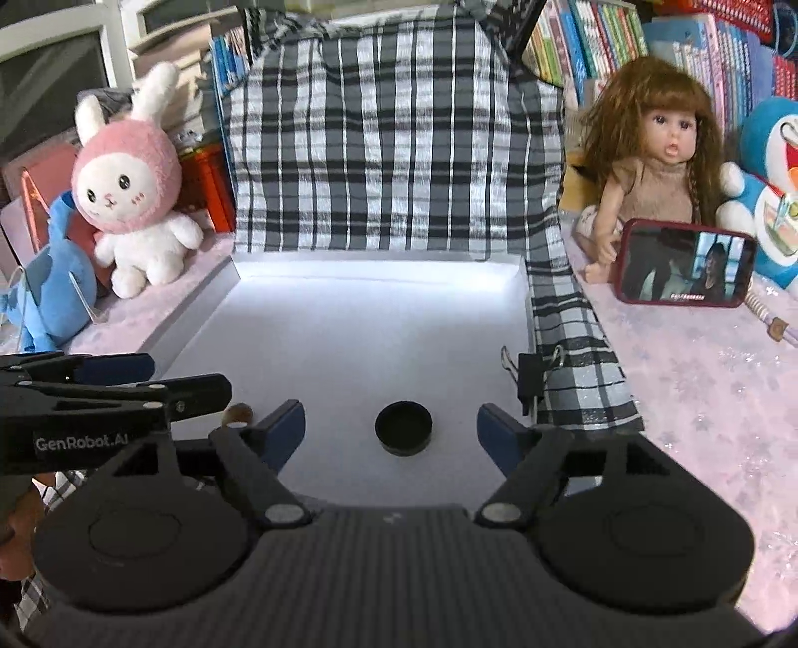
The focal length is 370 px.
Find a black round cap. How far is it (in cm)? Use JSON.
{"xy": [403, 426], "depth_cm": 21.7}
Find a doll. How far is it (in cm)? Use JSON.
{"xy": [652, 142], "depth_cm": 26.6}
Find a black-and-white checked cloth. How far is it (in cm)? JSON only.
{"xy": [405, 133], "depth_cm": 37.9}
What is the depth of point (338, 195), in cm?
41.2
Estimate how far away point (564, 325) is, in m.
0.274
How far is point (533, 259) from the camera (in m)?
0.365
